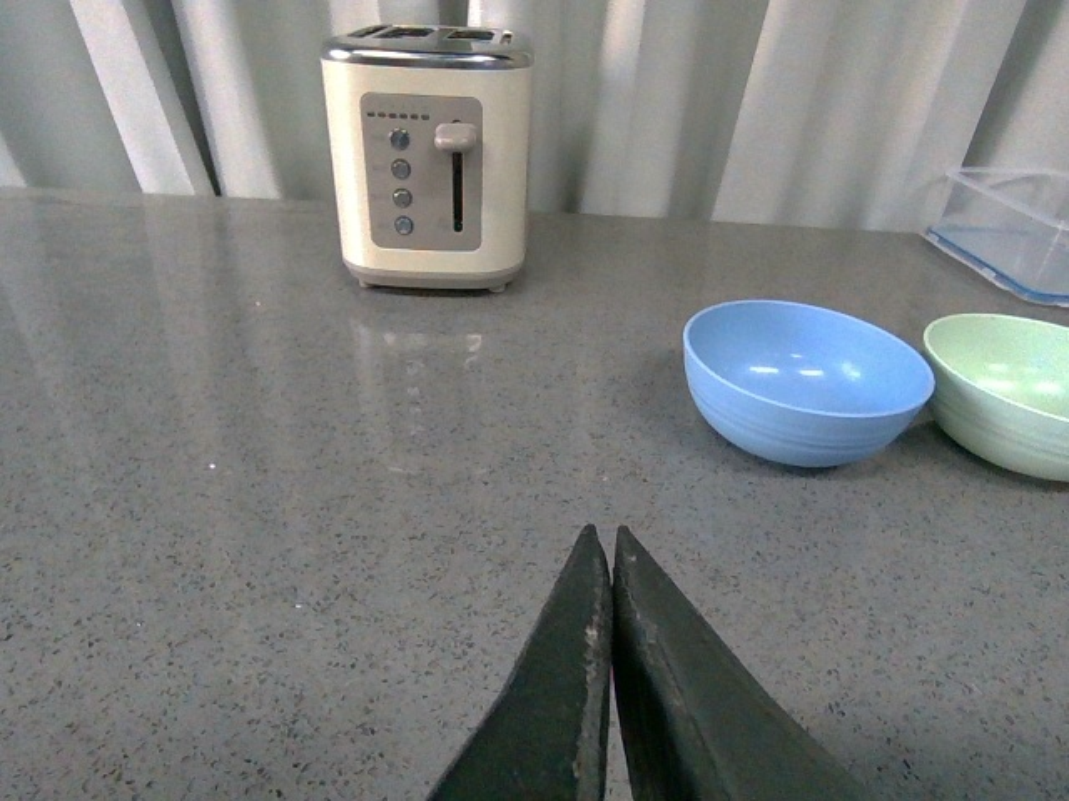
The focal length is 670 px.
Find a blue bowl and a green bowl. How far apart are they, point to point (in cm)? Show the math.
Blue bowl: at (804, 384), depth: about 41.7 cm
Green bowl: at (999, 366), depth: about 42.6 cm
Gap in the image plane: about 13.2 cm
Depth gap = 42.6 - 41.7 = 0.9 cm
Straight-line distance = sqrt(gap in the image plane^2 + depth gap^2) = sqrt(13.2^2 + 0.9^2) = 13.2 cm
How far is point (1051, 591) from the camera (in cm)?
30.2
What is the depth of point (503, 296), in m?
0.56
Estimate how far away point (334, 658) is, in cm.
25.5
